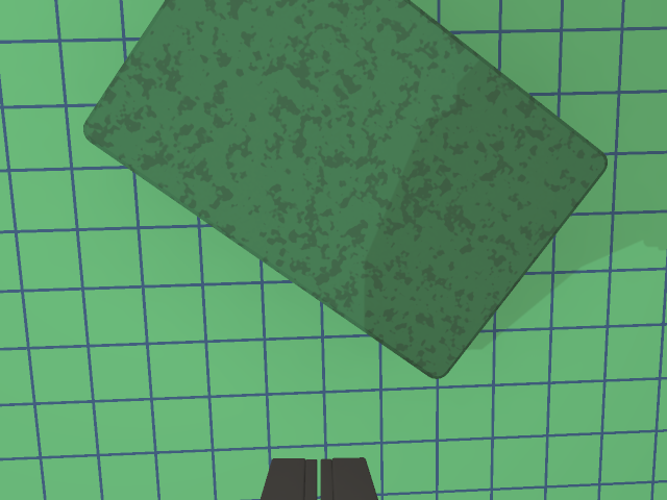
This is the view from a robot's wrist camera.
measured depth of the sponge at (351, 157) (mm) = 126
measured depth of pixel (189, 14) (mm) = 120
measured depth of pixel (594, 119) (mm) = 157
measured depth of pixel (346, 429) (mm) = 167
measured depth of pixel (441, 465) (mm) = 170
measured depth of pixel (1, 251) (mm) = 155
